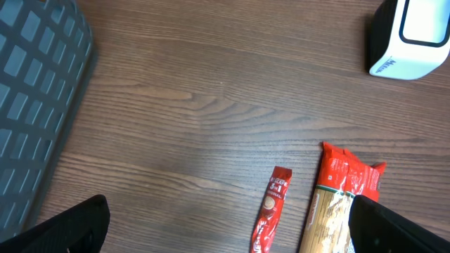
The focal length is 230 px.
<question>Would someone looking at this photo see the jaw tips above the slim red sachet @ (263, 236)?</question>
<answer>yes</answer>
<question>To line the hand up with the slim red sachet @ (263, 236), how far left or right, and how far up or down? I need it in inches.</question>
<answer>2.0 right / 7.6 down</answer>
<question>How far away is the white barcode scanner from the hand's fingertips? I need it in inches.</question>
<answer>15.1</answer>
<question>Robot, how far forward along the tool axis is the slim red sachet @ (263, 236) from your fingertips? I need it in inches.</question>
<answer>5.5</answer>
